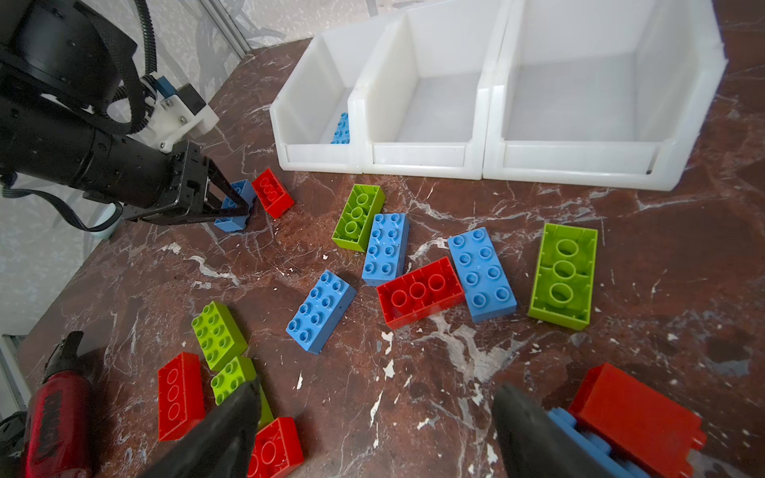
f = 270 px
Operator: Does moving the blue lego seen at (383,266) leftward, as the camera sees it, eat into the gap between it and the red lego seen at (649,429)?
Robot: no
Operator: Would the blue brick seen at (317,317) need a longer hook than the red lego seen at (649,429) to pull it in to the camera?
Robot: yes
Operator: Dragging both straight at the camera, does the red lego seen at (649,429) reach it before the blue lego seen at (383,266)?
Robot: yes
Operator: Would the red lego seen at (649,429) have to move rightward in the picture to reach its centre?
Robot: no
